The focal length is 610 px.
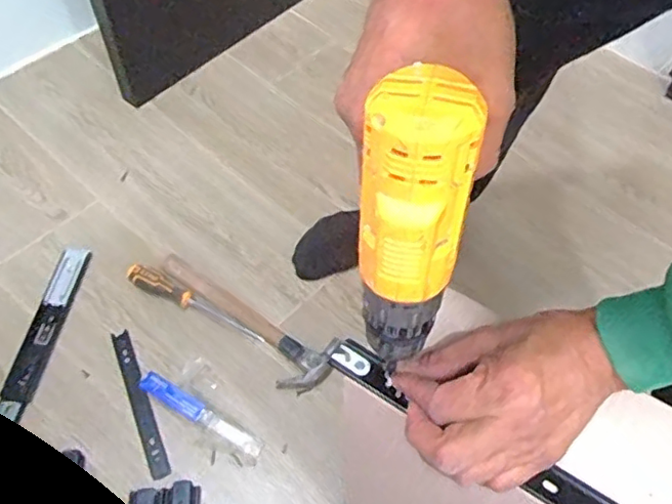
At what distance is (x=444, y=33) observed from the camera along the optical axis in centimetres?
29.9

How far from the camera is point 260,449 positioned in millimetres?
804

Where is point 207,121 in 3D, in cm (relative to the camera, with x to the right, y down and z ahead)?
(-24.1, -24.5, 114.9)

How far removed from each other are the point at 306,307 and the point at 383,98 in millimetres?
693

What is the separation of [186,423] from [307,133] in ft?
1.824

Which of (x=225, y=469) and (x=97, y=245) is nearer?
(x=225, y=469)

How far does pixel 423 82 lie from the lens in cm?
25.8

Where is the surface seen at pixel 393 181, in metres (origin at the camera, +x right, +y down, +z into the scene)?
(0.025, -0.031, 0.266)

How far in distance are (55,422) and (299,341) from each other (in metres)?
0.343

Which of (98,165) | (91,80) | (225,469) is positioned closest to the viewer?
(225,469)

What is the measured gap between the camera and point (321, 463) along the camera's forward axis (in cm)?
79.9

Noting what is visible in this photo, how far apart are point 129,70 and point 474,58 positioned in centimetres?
98.1

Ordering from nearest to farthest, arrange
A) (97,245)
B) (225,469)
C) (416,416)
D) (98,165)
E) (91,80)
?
(416,416), (225,469), (97,245), (98,165), (91,80)

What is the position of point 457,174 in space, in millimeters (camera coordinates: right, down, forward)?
(52, -33, 263)

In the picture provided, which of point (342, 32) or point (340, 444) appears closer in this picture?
point (340, 444)

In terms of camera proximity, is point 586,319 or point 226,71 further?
point 226,71

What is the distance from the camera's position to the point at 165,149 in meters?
1.112

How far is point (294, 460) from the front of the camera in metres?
0.802

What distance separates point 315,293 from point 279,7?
2.290 ft

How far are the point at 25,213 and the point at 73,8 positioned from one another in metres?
0.534

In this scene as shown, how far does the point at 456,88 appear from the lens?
256mm

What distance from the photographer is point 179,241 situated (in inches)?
38.92

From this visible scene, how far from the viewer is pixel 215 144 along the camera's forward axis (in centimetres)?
111.3
